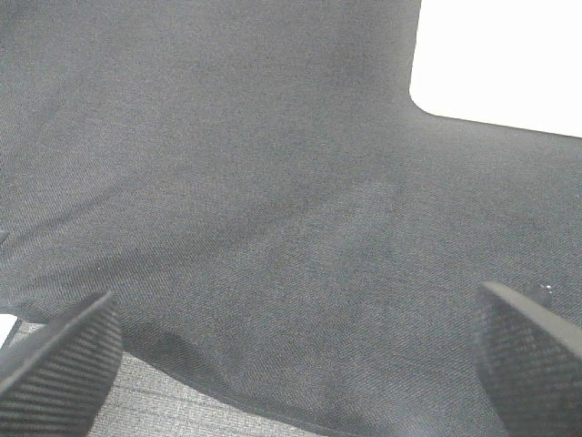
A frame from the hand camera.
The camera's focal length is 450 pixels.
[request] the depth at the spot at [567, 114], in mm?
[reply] 418 mm
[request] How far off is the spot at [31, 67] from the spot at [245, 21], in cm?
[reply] 24.0 cm
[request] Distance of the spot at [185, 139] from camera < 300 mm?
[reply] No
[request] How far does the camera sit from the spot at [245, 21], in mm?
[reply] 539 mm
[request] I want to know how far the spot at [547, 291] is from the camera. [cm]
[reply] 35.3 cm
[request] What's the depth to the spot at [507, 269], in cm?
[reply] 36.4 cm
